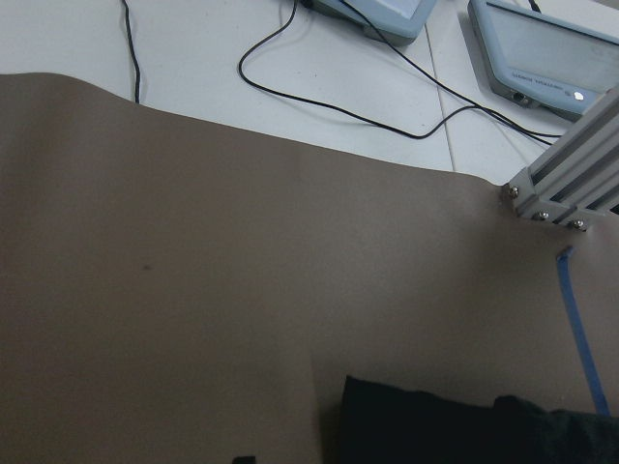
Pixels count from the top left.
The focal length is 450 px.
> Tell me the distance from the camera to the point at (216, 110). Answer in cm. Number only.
45.5
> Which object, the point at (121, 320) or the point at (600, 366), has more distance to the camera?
point at (600, 366)
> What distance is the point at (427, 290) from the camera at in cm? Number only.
28.3
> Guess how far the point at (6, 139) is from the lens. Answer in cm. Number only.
25.4
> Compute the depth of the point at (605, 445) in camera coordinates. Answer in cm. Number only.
25.6
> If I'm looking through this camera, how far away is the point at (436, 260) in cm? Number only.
29.8
